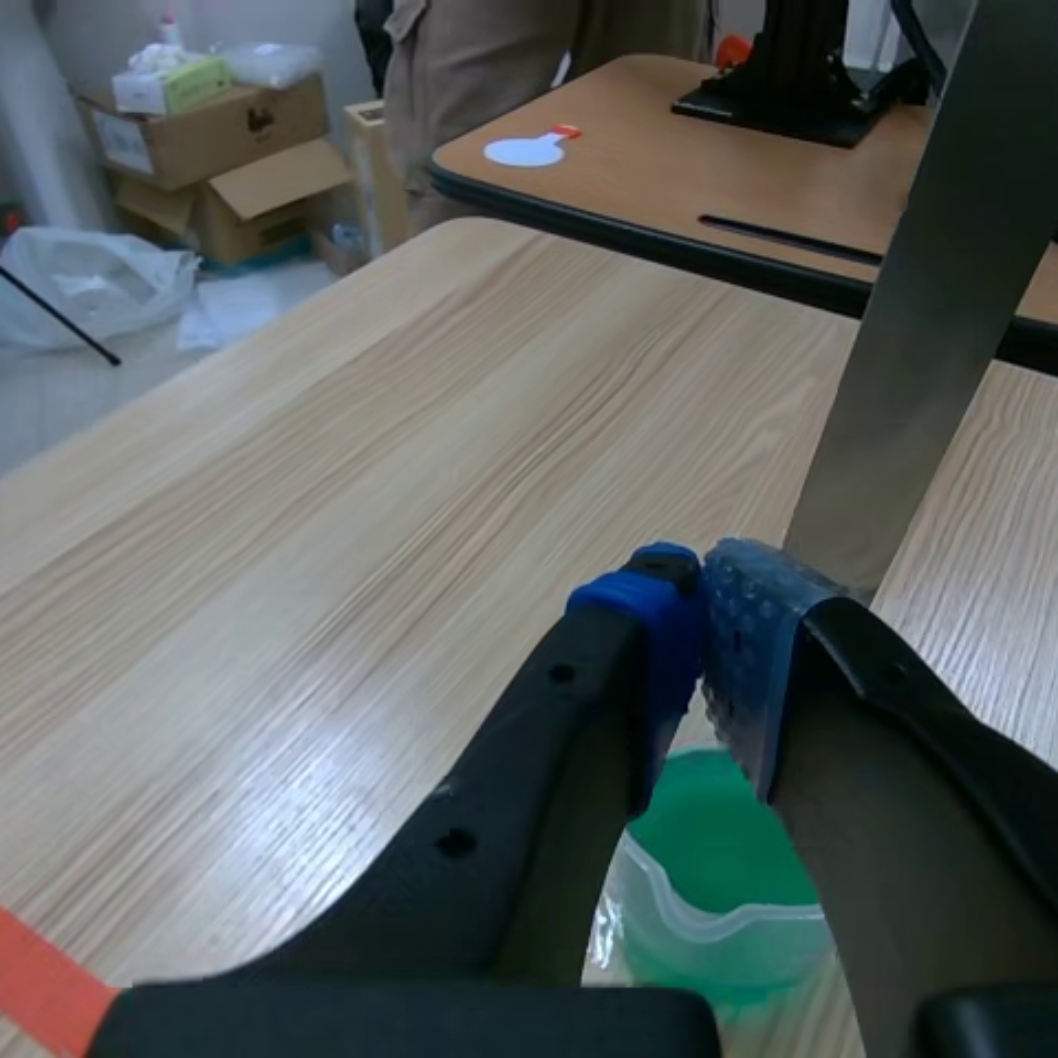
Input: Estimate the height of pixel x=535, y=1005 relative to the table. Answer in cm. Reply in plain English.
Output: It's 24.0cm up.
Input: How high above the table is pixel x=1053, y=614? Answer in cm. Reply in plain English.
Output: Its height is 0.0cm.
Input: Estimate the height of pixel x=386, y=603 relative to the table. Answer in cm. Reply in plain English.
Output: It's 0.0cm up.
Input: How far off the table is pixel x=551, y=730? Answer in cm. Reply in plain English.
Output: It's 21.9cm up.
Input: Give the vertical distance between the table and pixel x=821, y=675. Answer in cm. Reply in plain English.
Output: It's 21.3cm up.
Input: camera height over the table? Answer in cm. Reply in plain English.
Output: It's 28.9cm up.
